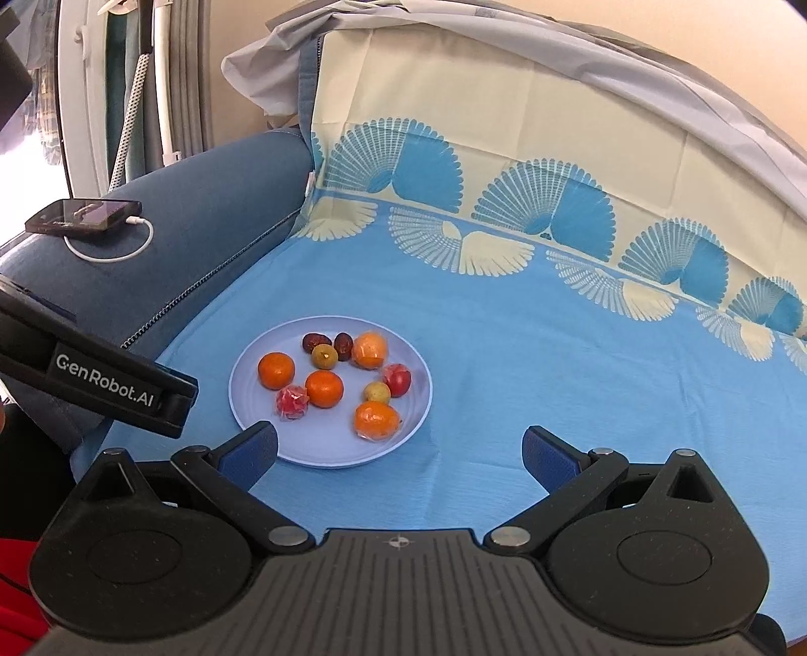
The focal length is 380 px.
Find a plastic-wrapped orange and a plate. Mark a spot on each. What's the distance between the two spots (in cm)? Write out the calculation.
Plastic-wrapped orange: pixel (377, 420), depth ≈ 32.9 cm
Plate: pixel (323, 438), depth ≈ 33.3 cm
Difference in the image plane ≈ 5.3 cm
Depth difference = 33.3 - 32.9 = 0.4 cm
Distance = √(difference in the image plane² + depth difference²) = √(5.3² + 0.4²) = 5.3 cm
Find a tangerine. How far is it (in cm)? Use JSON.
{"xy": [276, 367], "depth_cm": 35.9}
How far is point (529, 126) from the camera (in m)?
0.571
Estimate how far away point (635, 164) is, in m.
0.545
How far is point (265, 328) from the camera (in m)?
0.441
